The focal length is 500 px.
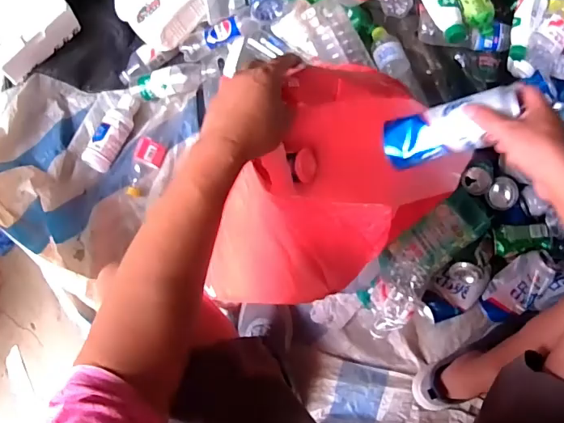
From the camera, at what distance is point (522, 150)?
450 millimetres

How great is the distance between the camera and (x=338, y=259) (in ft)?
1.939

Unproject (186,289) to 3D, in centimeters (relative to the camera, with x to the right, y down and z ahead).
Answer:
(-8.5, 7.0, 43.5)

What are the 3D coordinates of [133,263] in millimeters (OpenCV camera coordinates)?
(-133, 48, 431)

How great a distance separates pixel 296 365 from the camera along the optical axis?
0.909m

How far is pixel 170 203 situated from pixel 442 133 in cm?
30.3

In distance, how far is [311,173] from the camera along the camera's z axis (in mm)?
898

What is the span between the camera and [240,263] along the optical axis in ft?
2.784

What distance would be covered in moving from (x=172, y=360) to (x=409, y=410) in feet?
1.966

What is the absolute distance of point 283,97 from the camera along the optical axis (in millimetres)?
515

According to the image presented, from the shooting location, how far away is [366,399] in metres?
0.883

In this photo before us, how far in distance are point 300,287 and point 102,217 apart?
0.540 meters

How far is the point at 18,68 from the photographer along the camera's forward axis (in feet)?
3.500

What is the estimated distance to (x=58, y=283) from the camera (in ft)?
3.055

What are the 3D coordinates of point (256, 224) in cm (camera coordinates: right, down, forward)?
(-3.9, 2.0, 76.8)
